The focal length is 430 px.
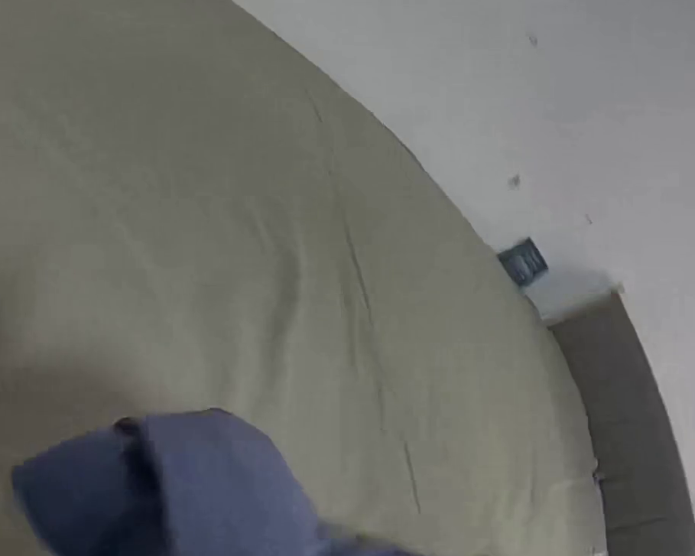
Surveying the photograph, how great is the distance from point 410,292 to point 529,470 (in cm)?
39.4

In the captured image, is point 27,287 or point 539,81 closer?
point 27,287

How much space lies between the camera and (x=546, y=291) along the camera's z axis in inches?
62.48

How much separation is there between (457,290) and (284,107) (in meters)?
0.441

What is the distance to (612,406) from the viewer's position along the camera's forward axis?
3.967ft

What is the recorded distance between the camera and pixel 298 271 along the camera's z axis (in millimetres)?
419

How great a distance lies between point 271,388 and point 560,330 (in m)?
1.497

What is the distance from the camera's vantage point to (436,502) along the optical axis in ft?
1.342

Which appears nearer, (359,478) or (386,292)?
(359,478)

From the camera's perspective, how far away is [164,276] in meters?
0.286

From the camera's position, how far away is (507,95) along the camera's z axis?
1.116 metres

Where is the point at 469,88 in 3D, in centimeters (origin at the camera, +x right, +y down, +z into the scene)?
(33.9, -51.5, 110.6)

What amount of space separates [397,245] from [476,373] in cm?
23.5

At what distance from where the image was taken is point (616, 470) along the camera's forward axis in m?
1.066

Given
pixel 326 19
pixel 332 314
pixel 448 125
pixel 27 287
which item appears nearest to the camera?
pixel 27 287

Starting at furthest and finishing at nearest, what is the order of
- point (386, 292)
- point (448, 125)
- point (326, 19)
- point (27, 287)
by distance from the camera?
point (448, 125) → point (326, 19) → point (386, 292) → point (27, 287)

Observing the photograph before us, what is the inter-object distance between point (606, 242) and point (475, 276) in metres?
0.778

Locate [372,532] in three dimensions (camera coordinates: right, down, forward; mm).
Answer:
(29, 204, 314)

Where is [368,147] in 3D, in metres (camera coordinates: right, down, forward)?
(0.052, -0.272, 0.897)

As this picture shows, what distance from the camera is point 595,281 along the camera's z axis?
1.548m

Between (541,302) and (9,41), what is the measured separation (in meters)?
1.726

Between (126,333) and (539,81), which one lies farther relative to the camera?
(539,81)

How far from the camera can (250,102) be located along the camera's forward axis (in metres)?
0.565
